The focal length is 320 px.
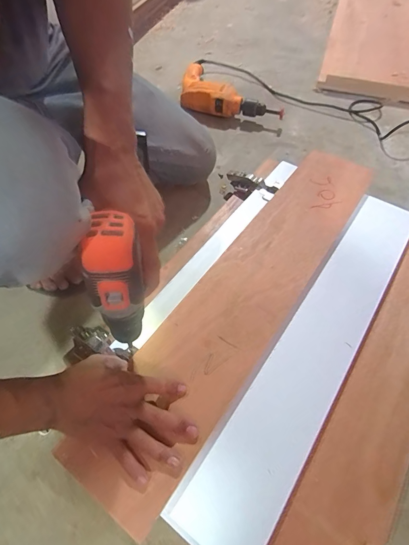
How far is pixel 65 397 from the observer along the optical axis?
33.1 cm

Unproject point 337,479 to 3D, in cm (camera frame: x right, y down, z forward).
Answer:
(15.8, 24.6, 37.2)

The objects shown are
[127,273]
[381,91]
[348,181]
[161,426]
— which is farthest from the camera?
[381,91]

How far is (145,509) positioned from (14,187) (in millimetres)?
335

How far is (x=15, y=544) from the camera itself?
35.6 centimetres

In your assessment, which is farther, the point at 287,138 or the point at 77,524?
the point at 287,138

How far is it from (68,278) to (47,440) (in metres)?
0.241

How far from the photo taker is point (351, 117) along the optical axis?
86.0 cm

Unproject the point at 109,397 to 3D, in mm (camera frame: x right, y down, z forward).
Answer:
(-105, 139, 350)

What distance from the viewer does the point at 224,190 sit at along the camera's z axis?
68.7cm

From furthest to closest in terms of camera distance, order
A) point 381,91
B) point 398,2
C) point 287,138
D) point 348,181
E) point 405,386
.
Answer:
point 398,2 > point 381,91 > point 287,138 > point 348,181 > point 405,386

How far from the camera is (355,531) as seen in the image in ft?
1.120

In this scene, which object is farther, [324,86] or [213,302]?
[324,86]

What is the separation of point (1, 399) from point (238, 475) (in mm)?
268

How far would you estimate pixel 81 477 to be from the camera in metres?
0.347

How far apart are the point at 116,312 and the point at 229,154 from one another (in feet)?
1.901

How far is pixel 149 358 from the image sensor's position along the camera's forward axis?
422 mm

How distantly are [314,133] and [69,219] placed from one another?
0.789 meters

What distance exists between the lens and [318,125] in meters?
0.856

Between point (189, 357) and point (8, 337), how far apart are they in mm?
292

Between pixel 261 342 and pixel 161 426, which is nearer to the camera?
pixel 161 426

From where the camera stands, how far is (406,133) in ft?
2.613

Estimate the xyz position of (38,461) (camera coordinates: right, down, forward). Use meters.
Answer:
(-0.213, 0.242, 0.405)
